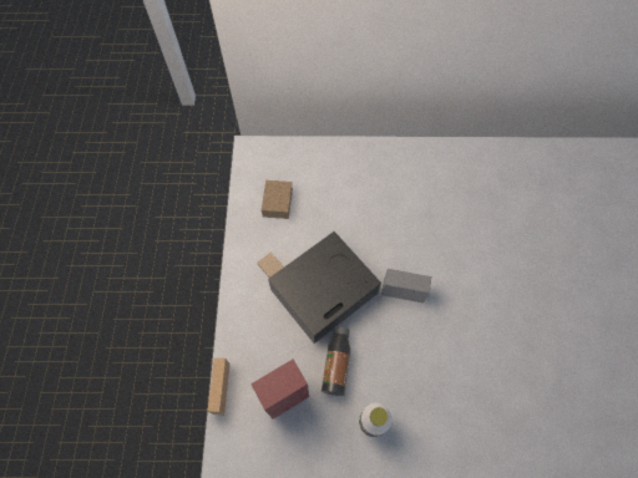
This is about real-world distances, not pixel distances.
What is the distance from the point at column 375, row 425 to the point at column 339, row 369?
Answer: 13.9 centimeters
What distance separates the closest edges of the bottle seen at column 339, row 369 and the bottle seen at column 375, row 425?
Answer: 4.4 centimeters
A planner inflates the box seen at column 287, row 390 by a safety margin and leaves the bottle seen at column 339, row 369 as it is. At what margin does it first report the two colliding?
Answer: 2.3 centimeters
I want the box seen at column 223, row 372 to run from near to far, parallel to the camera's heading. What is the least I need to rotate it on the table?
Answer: 2 deg
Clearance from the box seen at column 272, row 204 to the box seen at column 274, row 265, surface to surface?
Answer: 9.0 centimeters
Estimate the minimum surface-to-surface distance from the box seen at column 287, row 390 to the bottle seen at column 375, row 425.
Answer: 10.3 centimeters
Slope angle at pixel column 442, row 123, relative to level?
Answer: 90 deg
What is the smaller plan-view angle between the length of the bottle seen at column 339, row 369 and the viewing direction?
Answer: 10 deg
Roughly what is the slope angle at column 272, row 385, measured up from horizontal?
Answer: 0 deg
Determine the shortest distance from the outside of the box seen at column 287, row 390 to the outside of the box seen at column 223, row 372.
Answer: 6.7 centimeters
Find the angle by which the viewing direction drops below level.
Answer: 65 deg
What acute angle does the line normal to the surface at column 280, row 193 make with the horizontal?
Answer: 90 deg
